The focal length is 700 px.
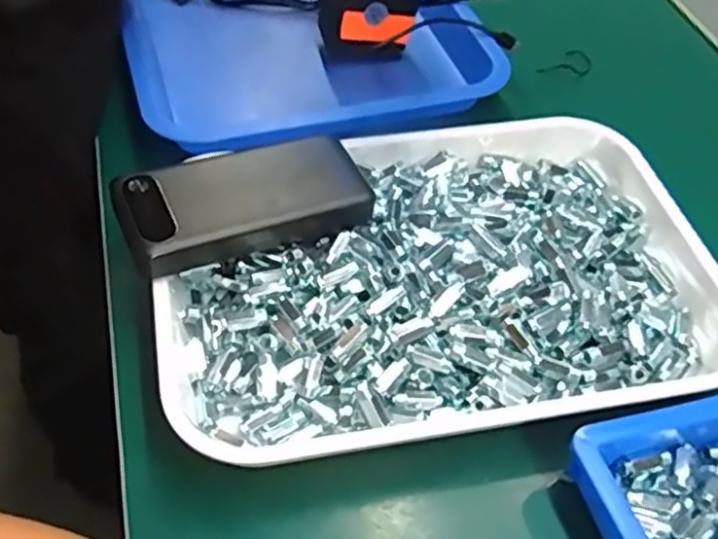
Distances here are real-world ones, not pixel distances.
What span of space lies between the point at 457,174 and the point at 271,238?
0.158m

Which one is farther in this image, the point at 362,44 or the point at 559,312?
the point at 362,44

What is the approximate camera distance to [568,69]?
658 mm

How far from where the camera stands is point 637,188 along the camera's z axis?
0.512 m

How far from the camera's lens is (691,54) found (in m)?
0.641

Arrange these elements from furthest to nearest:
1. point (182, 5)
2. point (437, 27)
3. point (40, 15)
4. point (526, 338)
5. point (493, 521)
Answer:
point (182, 5) > point (437, 27) > point (40, 15) > point (526, 338) > point (493, 521)

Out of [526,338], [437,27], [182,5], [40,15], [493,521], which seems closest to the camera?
[493,521]

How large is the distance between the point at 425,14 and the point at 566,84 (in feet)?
0.480

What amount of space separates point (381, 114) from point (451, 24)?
0.124 metres

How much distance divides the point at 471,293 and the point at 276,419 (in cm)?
13.9

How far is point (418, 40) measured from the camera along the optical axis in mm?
630

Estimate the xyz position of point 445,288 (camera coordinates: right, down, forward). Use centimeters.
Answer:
(5.2, 1.2, 42.8)

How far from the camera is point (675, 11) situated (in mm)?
629

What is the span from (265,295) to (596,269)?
0.212 meters

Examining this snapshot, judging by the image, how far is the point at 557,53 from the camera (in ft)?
2.175

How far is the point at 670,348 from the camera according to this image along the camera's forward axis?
438mm

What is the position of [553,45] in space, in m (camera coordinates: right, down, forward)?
(0.174, -0.200, 0.661)

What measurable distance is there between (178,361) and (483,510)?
0.630ft

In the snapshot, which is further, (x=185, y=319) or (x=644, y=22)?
(x=644, y=22)

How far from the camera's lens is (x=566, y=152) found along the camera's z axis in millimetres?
542

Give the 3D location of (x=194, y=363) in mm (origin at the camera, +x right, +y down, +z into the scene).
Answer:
(-98, 56, 406)

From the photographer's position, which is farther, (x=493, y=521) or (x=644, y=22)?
(x=644, y=22)

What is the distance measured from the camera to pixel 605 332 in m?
0.422
